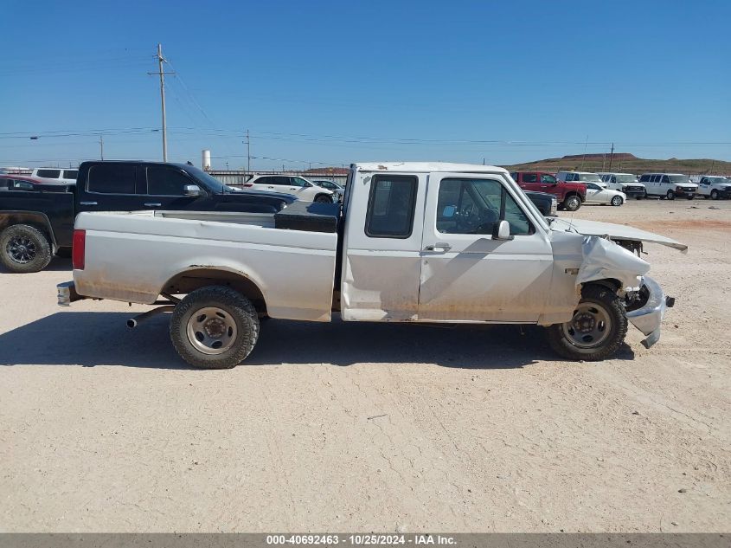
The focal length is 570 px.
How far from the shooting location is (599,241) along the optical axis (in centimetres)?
522

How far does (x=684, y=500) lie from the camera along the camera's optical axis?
3393 millimetres

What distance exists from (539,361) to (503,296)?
0.89 metres

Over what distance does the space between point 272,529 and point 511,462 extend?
1.63 m

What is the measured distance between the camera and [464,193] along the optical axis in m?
5.30

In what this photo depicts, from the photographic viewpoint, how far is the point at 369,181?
5.29 m

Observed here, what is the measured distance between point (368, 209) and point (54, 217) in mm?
7050

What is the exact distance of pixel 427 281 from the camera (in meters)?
5.23

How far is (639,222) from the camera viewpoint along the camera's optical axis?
20.7m

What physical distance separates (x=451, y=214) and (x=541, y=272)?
38.7 inches

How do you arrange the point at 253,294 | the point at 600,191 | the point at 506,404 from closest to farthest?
the point at 506,404, the point at 253,294, the point at 600,191

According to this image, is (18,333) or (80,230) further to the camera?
(18,333)

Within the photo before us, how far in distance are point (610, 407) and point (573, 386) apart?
1.43ft

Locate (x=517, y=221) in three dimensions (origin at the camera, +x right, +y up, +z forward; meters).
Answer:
(1.41, 0.49, 5.31)

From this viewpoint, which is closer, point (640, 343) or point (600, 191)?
point (640, 343)

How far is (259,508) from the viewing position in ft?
10.6

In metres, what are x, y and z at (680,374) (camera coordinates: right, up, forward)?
(2.96, -0.94, 5.39)

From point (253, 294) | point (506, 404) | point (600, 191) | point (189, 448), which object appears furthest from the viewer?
point (600, 191)

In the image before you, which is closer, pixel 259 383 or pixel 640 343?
pixel 259 383

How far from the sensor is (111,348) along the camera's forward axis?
5941 mm

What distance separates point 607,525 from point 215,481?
228 cm

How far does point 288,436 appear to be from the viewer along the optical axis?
4.07 m

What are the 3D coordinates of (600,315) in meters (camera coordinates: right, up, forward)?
(2.29, -0.40, 5.58)
